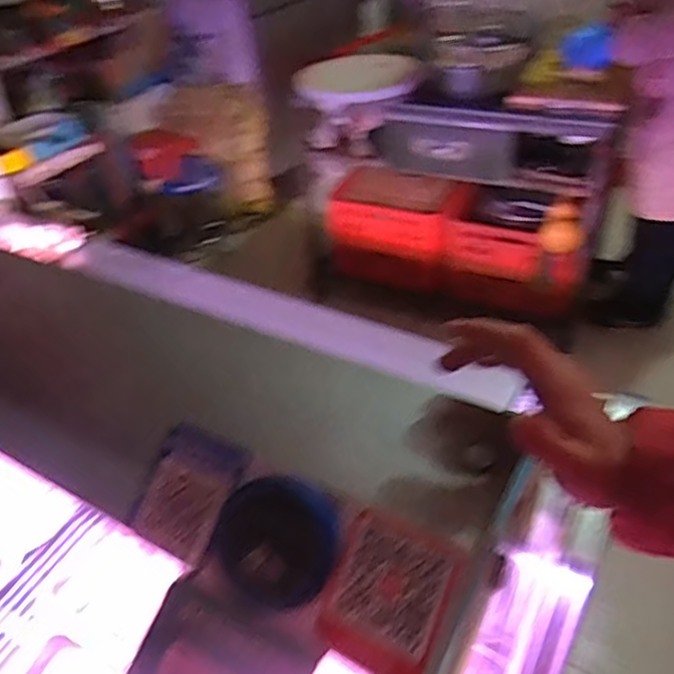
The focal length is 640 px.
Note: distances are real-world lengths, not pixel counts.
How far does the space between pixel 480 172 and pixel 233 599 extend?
68.28 inches

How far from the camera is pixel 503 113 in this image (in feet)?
5.996

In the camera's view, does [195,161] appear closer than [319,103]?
No

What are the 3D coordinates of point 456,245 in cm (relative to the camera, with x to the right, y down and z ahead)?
(40.2, -30.9, 215.1)

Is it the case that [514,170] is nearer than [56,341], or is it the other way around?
[56,341]

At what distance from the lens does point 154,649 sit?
417 millimetres

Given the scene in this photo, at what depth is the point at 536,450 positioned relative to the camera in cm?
38.2

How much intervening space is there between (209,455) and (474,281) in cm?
188.6

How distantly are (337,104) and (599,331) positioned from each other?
3.975 ft

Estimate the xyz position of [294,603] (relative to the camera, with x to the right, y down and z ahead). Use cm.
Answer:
(-2.5, 15.9, 38.5)

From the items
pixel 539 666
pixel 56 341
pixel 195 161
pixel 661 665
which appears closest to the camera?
pixel 56 341

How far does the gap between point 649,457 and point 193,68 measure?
2662mm

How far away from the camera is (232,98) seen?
108.33 inches

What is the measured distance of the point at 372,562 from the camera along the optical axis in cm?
38.0

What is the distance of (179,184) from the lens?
2.636m

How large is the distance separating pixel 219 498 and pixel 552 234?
167.1 centimetres

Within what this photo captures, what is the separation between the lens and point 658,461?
0.397 m

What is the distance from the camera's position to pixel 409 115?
1968 millimetres

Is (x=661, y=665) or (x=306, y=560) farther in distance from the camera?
(x=661, y=665)

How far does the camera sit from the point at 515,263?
205.9 cm

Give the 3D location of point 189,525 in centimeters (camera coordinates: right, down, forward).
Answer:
(-9.8, 12.6, 43.0)

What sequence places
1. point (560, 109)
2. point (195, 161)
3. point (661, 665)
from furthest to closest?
point (195, 161) → point (560, 109) → point (661, 665)

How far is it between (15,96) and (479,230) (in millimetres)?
1733
